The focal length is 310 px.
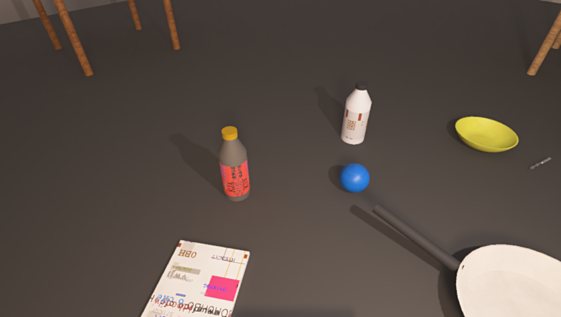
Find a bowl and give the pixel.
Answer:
[485,134]

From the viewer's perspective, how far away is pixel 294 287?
544 millimetres

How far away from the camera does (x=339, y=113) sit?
97.9 cm

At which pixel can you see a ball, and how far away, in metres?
(354, 177), 0.674 metres

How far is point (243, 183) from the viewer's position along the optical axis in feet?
2.206

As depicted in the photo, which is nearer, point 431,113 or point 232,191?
point 232,191

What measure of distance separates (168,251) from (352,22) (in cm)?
154.9

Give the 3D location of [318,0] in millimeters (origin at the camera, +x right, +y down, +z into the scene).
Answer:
(248, -1029, 2027)

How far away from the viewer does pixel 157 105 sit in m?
1.020

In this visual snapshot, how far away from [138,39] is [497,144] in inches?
59.72

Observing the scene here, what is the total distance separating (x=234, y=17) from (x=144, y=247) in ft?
4.941

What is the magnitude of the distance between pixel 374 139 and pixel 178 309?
0.639 m

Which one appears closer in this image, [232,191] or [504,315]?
[504,315]

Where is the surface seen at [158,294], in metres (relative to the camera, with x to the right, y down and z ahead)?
(-0.206, 0.230, 0.526)

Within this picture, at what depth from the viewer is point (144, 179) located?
752 mm

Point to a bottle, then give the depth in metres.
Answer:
[356,114], 0.797 metres

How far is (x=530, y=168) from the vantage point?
0.771m

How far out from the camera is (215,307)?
1.668 feet

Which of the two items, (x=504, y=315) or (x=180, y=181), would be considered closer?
(x=504, y=315)

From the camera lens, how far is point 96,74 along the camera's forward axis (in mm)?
1200
